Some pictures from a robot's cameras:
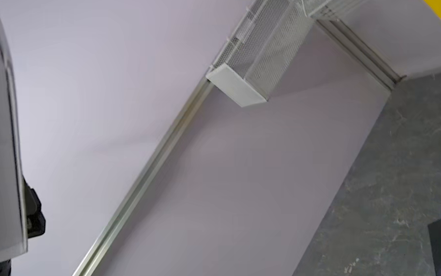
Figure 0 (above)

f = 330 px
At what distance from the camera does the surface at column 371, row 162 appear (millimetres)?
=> 711
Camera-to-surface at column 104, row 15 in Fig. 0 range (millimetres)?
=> 699
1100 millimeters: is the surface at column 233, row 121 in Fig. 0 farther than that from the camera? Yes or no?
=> no
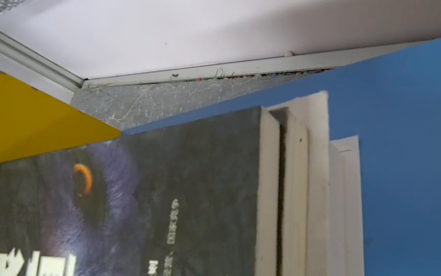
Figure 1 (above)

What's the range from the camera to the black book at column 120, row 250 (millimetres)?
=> 132
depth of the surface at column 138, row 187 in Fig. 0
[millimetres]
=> 691
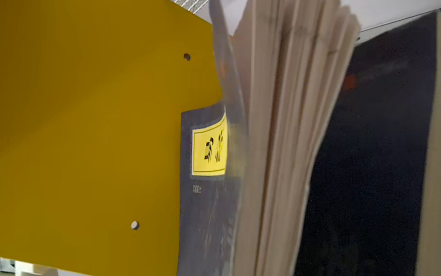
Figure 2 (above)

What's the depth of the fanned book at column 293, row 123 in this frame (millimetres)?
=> 84
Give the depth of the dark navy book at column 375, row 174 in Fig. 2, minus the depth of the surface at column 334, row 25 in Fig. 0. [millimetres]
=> -685
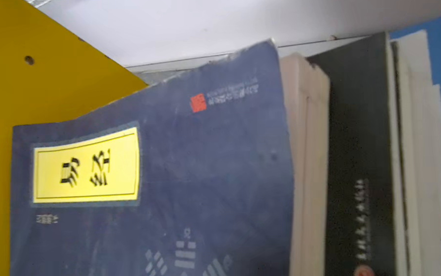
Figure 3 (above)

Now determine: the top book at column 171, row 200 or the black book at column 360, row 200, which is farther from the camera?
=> top book
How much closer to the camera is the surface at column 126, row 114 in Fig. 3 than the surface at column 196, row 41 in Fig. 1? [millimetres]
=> 339
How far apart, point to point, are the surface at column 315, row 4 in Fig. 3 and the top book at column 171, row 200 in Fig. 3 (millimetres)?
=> 355
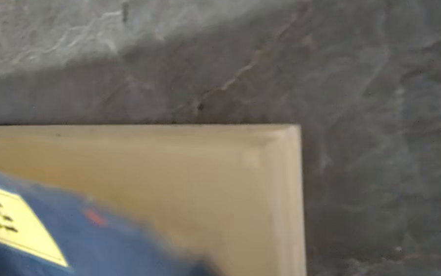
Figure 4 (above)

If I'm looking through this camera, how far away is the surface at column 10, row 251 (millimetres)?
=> 145
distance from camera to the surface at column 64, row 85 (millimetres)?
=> 133
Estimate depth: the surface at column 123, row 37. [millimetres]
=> 111
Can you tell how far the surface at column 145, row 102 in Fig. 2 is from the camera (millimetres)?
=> 254
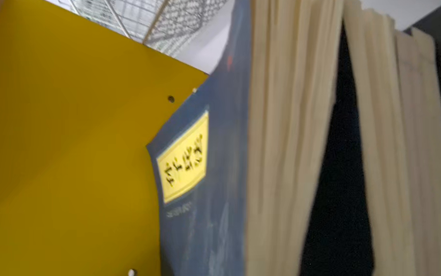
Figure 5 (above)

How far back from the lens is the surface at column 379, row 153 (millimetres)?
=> 92
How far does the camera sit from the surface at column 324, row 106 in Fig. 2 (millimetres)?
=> 88
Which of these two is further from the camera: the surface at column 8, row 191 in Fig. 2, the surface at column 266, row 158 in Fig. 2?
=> surface at column 8, row 191 in Fig. 2
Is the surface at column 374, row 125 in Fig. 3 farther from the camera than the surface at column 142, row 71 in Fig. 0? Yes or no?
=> no
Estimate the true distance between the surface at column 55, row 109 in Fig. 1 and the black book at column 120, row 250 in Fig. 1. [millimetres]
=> 180
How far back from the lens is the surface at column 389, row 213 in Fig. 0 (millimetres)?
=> 581
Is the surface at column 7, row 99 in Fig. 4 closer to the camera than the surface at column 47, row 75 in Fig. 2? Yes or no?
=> yes
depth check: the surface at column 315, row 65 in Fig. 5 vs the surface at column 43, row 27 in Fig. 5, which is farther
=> surface at column 43, row 27 in Fig. 5
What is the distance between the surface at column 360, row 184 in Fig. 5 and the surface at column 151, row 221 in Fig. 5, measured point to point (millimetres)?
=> 184
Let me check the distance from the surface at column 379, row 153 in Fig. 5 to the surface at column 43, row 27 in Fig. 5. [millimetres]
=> 245
